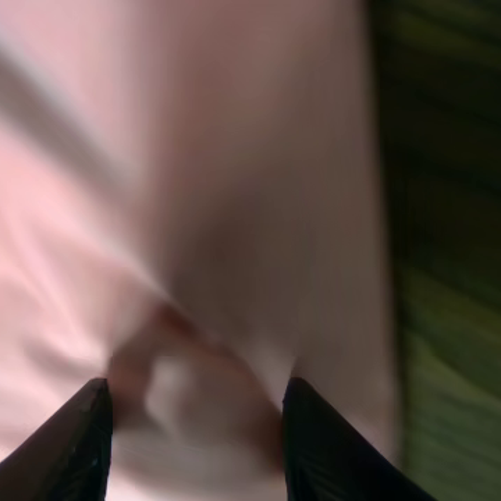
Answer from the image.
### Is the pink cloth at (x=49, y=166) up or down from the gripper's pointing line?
In the gripper's own frame, pointing straight at the pink cloth at (x=49, y=166) requires the gripper to move up.

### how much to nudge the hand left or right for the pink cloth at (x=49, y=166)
Compared with the fingertips, the pink cloth sits off to the side by 4.3 centimeters left.

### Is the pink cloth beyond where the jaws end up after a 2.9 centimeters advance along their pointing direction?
Yes

